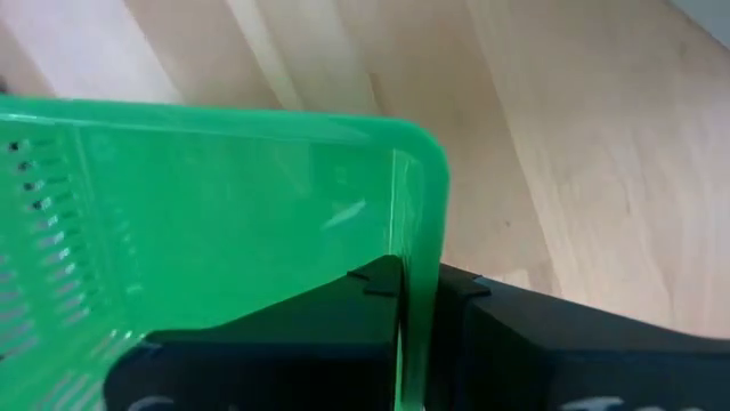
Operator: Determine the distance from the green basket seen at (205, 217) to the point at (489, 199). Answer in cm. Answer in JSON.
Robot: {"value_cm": 15.3}
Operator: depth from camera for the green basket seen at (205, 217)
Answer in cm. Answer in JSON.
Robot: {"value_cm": 19.9}
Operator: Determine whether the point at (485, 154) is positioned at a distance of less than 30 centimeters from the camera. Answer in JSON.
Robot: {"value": true}
